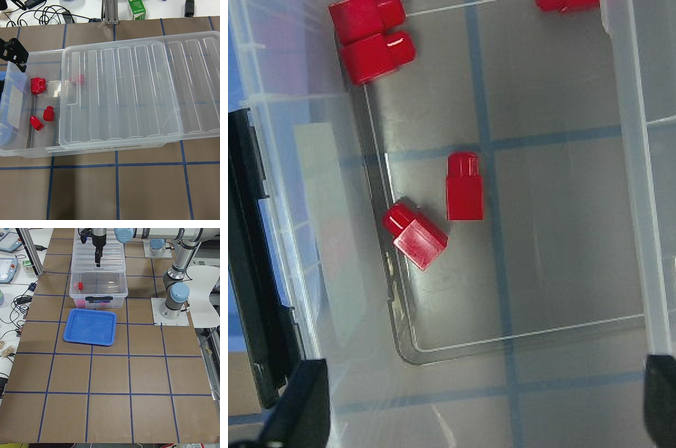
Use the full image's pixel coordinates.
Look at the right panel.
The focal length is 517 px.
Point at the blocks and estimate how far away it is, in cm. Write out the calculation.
Location: (462, 186)
Endpoints: (464, 152), (464, 220)
Size in the image = 220 − 152 = 68 px
True size ≈ 5.8 cm
Distance = focal length × true size ÷ size in the image = 517 × 5.8 ÷ 68 = 44.1 cm
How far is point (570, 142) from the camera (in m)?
0.46
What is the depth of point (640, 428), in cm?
50.4
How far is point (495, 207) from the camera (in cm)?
47.1
